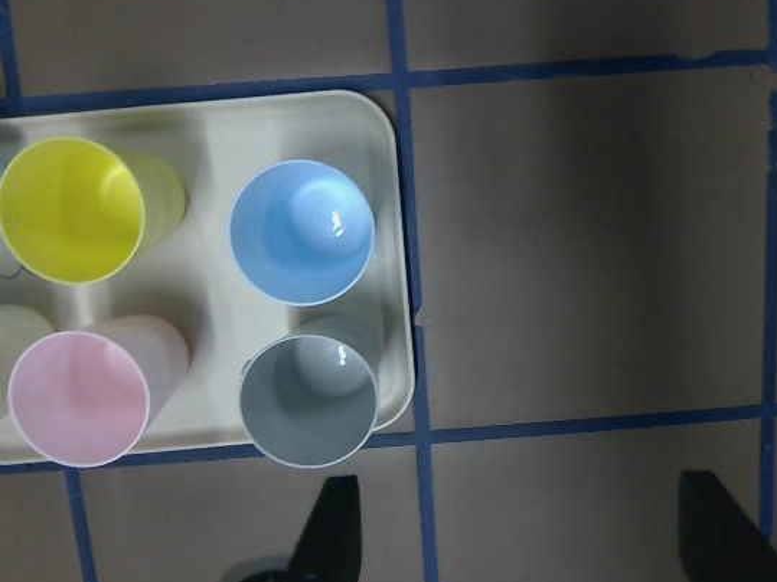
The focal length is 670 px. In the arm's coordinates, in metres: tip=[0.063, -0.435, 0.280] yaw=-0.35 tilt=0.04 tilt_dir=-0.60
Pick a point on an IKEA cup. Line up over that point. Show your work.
IKEA cup: at (88, 388)
Where the gripper would land: (472, 294)
Error right in the picture ≈ -0.239 m
Error up in the picture ≈ -0.047 m
Picture right, in the arm's axes = (cos(yaw), sin(yaw)) = (cos(-0.35), sin(-0.35)) = (0.939, -0.343)
Picture up, in the arm's axes = (-sin(yaw), cos(yaw)) = (0.343, 0.939)
Move = error right * picture right + error up * picture up = -0.239 * (0.939, -0.343) + (-0.047) * (0.343, 0.939) = (-0.241, 0.038) m
Goal = tip + move = (0.063, -0.435) + (-0.241, 0.038) = (-0.178, -0.397) m
Distance to move = sqrt((-0.241)^2 + 0.038^2) = 0.244 m
Lined up already (within 0.02 m)? 0.244 >= 0.02, so no
